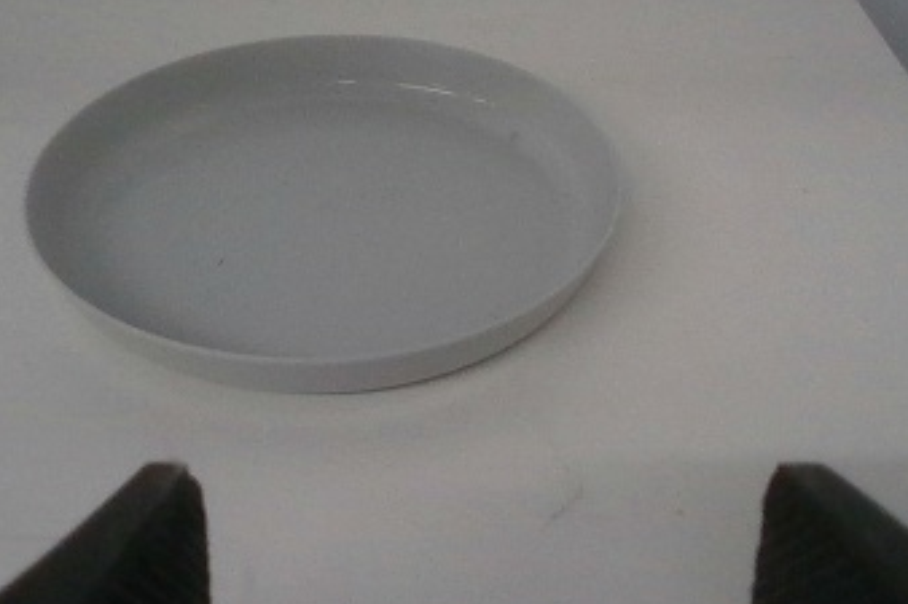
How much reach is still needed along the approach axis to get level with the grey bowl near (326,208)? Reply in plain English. That'd be 0.283 m.
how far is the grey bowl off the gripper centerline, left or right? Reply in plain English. Best guess: 0.041 m left.
